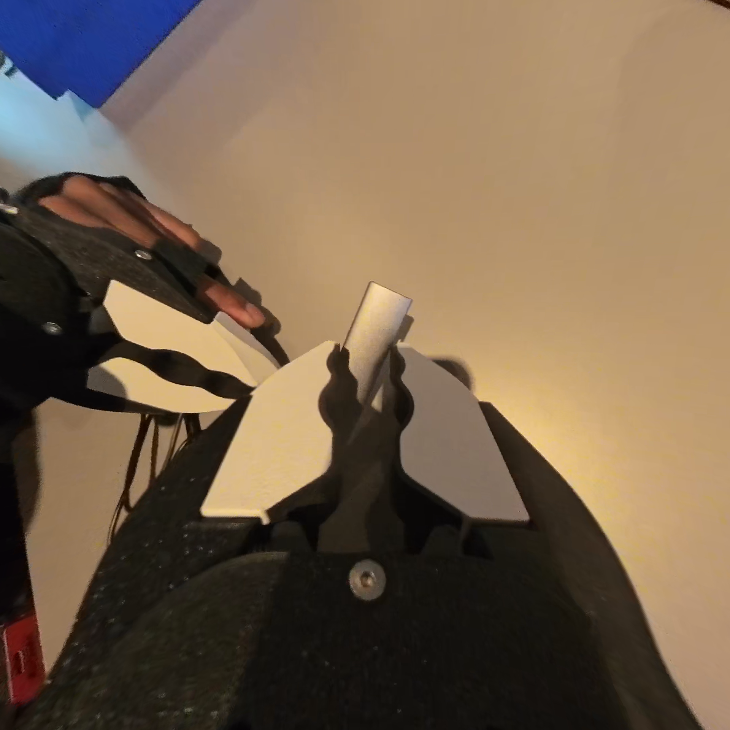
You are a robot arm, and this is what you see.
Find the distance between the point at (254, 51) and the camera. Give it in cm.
Around 27.2 cm
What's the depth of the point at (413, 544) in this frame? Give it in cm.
Around 15.4 cm
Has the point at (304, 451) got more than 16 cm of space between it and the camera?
Nope
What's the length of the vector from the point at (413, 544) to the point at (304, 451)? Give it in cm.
Around 11.3 cm
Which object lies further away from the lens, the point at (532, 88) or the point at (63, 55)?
The point at (63, 55)
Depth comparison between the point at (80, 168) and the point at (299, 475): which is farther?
The point at (80, 168)
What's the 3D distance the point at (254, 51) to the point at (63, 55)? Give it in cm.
Around 19.1 cm
